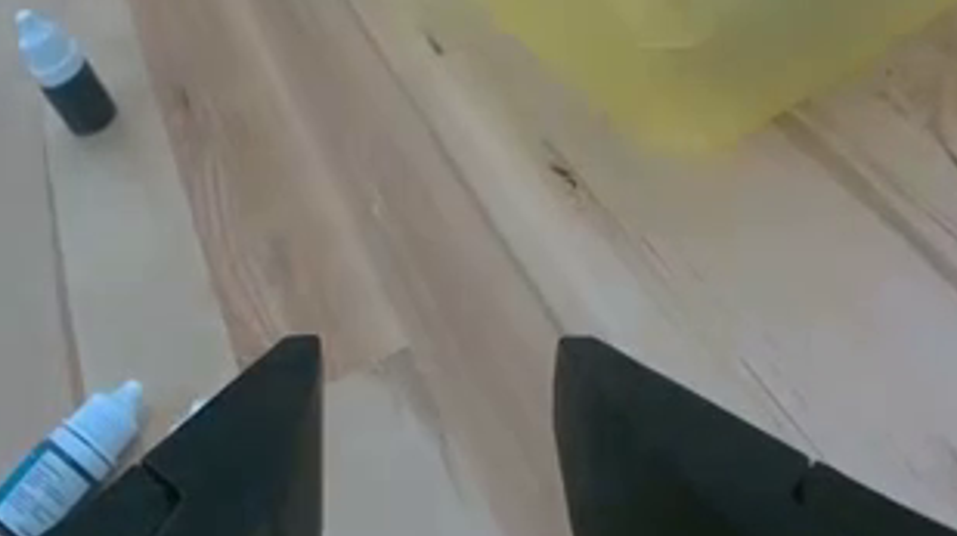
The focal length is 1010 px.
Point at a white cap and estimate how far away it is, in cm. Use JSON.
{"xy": [48, 44], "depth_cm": 33.7}
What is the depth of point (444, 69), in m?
0.321
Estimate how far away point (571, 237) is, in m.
0.261
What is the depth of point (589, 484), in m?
0.094
